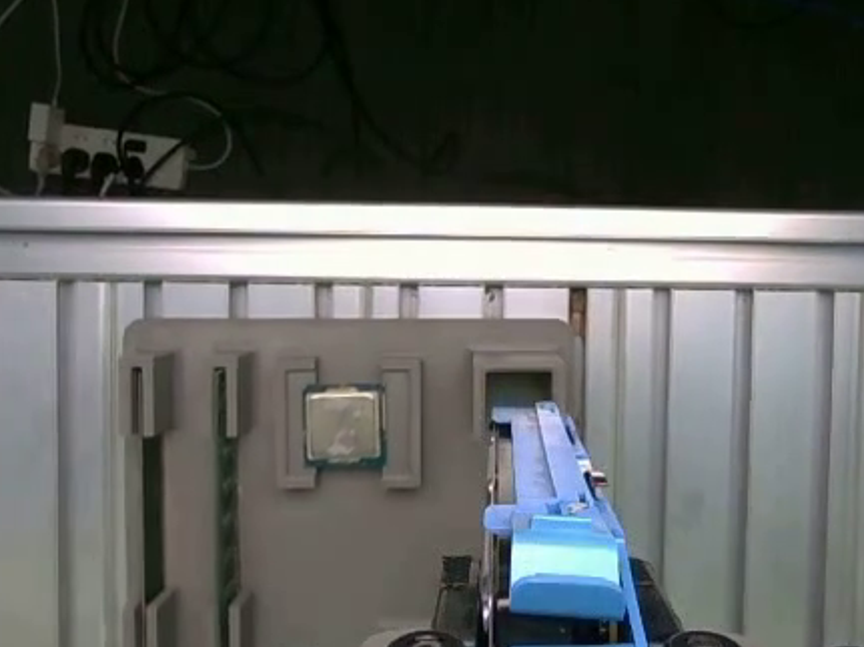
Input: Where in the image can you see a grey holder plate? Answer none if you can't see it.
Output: [251, 595]
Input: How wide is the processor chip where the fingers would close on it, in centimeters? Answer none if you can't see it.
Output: 3.4 cm
